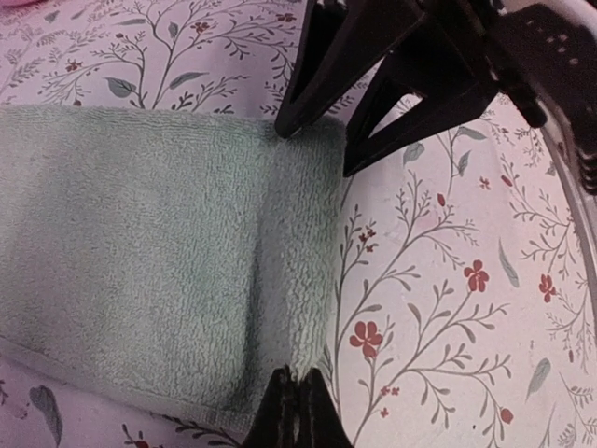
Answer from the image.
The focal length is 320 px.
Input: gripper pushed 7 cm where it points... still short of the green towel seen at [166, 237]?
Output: nope
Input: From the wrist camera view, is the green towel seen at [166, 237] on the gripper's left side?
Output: yep
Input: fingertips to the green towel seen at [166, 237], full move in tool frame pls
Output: 5.5 cm left, then 2.6 cm up, then 4.9 cm forward
